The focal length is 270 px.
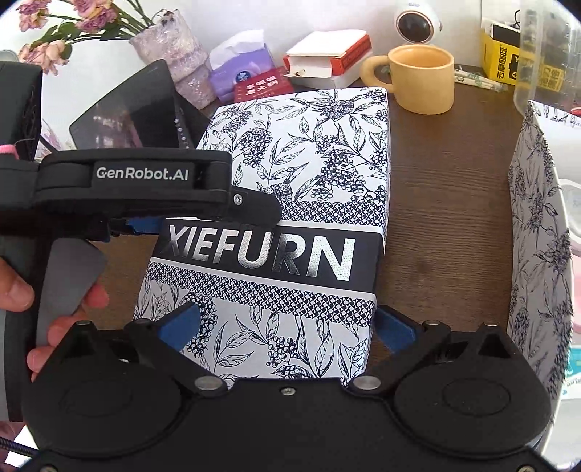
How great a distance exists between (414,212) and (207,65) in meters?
0.45

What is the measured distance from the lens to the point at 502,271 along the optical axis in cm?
18.6

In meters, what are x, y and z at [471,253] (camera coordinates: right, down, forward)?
(0.168, 0.011, 0.206)

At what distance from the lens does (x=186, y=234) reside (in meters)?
0.16

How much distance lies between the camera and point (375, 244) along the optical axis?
4.81 inches

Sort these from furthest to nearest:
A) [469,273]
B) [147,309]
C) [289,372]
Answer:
[469,273]
[147,309]
[289,372]

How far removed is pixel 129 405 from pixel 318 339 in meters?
0.09

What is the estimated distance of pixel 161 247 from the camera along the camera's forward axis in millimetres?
168

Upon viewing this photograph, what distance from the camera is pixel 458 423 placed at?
0.04 m

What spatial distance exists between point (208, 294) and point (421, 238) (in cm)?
19.3

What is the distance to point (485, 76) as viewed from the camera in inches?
12.37

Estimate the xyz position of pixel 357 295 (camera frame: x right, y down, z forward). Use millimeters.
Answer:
(31, 24, 116)

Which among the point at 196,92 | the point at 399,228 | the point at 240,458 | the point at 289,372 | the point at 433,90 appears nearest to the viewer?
the point at 240,458

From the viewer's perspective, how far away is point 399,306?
0.21 metres

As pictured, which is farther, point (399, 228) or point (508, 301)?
point (399, 228)

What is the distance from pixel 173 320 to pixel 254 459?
0.242 feet

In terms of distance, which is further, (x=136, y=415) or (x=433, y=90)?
(x=433, y=90)

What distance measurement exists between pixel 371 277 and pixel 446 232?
6.19 inches

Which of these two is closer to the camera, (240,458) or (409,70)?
(240,458)

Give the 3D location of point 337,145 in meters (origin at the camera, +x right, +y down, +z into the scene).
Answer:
(0.029, -0.056, 0.150)

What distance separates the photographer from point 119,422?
0.04m

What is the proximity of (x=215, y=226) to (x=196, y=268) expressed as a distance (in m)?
0.03

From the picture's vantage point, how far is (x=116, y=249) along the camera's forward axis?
0.39 metres
